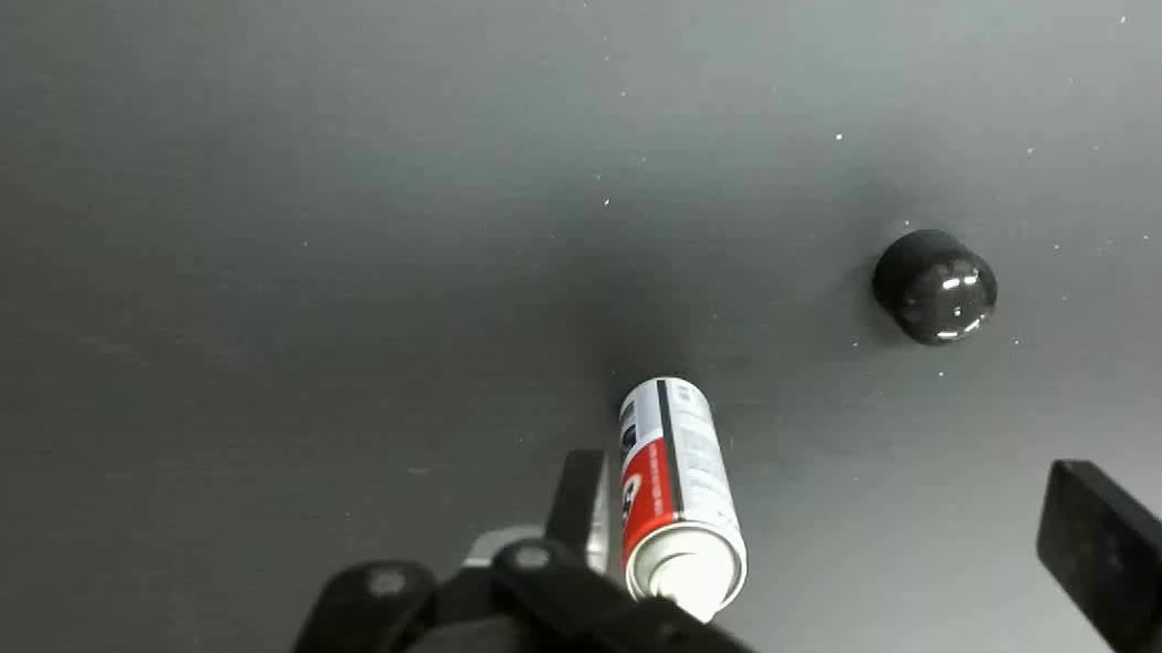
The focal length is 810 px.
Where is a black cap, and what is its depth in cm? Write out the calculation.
Location: (938, 290)
Edges: (891, 243), (976, 329)
Span in the image = √((976 - 891)² + (329 - 243)²) = 121 px
Actual span ≈ 6.5 cm
Depth = focal length × actual span / span in the image = 810 × 6.5 / 121 = 43.5 cm
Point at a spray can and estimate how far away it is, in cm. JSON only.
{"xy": [682, 466], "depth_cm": 37.2}
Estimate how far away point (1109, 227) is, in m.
0.444
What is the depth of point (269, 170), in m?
0.396
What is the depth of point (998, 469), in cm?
51.0
